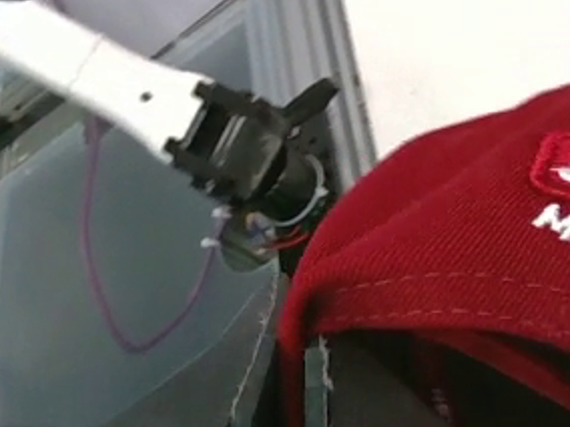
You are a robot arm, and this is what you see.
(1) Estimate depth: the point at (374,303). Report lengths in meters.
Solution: 0.104 meters
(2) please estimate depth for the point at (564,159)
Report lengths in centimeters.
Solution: 12.0 centimeters
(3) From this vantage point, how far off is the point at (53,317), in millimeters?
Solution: 884 millimeters
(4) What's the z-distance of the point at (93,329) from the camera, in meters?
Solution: 0.824 meters
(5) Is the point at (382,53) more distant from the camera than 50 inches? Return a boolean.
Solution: false
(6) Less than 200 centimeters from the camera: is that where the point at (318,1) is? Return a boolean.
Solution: true
